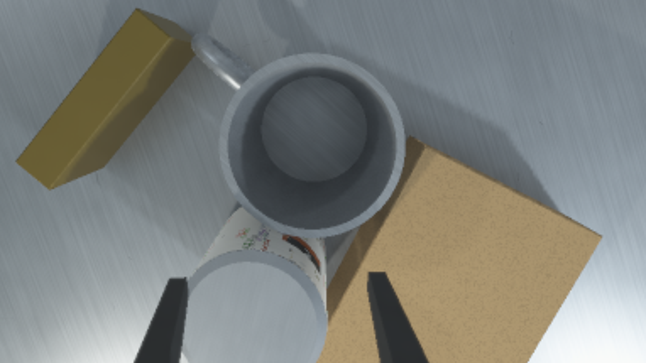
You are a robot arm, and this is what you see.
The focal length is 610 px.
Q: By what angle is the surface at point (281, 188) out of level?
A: 86 deg
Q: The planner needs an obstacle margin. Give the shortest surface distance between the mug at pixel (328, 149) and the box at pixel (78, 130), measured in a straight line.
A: 0.6 centimeters
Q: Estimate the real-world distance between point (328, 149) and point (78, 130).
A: 14.3 centimeters
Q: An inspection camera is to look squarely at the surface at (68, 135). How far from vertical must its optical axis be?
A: 0 deg
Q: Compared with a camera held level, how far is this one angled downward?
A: 80 deg
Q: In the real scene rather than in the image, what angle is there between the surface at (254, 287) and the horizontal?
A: 0 deg
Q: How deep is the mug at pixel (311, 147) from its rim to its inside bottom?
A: 9.1 centimeters
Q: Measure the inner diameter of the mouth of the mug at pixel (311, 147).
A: 7.6 centimeters
